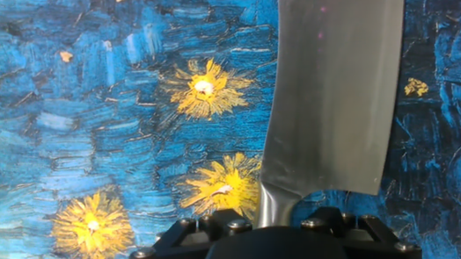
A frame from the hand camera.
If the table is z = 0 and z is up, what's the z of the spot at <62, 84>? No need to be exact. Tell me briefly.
Relative to the table, the height of the spot at <62, 84> is 0cm.
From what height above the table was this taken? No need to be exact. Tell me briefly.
The camera is 27cm above the table.
